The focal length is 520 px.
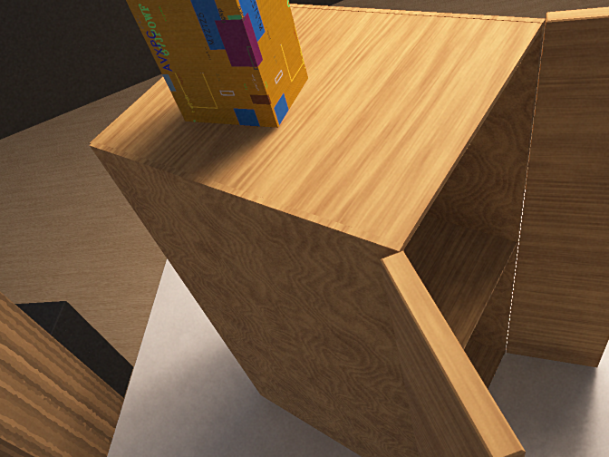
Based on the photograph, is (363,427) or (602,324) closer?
(363,427)

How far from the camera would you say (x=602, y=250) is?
0.585 meters

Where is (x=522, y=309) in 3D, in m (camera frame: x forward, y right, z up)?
(0.711, 0.289, -0.108)

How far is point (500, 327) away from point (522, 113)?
38.1 centimetres

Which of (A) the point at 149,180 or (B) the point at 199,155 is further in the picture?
(A) the point at 149,180

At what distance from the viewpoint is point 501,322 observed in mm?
748

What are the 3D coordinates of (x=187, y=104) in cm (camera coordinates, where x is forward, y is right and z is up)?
(42.1, -9.7, 10.2)

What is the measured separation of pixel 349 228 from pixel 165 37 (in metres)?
0.198

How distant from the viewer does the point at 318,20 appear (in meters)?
0.499

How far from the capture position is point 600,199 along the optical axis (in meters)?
0.531

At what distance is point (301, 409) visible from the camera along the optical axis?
2.472ft

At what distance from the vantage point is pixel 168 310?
1009 mm

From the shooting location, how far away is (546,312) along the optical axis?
0.700m

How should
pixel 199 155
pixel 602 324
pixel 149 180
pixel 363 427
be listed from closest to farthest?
pixel 199 155, pixel 149 180, pixel 363 427, pixel 602 324

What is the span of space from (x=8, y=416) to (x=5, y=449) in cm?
11.5

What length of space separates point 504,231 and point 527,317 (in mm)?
179

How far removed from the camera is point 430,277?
1.977 feet

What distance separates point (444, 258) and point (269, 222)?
31.5 cm

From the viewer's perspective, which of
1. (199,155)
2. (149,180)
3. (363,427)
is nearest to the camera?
(199,155)

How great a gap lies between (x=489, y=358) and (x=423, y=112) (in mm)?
549

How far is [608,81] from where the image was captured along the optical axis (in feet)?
1.430

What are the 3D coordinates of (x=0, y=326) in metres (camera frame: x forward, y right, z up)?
(1.230, -0.754, -0.244)
